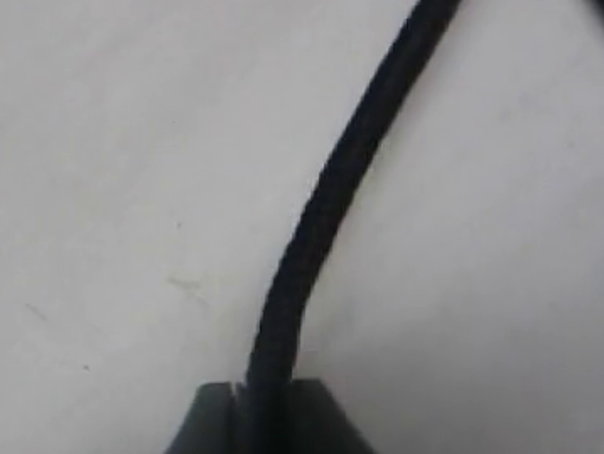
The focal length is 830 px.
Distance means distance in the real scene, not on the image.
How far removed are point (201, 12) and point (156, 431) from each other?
0.250 ft

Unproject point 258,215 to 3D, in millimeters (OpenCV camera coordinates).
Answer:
(-8, -2, 146)

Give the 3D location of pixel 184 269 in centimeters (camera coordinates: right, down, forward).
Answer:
(-2.1, 0.7, 14.6)

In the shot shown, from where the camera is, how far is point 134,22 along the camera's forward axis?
0.156m

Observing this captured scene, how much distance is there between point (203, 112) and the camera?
0.151 meters

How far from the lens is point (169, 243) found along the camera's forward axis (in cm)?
14.7

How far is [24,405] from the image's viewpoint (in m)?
0.145

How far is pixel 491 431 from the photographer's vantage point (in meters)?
0.136

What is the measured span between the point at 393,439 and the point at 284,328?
26 mm

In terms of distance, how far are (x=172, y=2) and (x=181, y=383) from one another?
70mm

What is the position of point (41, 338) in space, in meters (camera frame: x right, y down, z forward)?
(-0.047, 0.020, 0.147)

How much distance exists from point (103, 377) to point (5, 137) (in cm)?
4.9

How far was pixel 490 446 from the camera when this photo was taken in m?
0.135

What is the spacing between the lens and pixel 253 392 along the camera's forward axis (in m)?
0.111

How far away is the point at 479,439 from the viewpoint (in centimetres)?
13.6

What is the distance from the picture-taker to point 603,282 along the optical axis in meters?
0.138

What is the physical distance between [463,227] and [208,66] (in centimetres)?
5.4
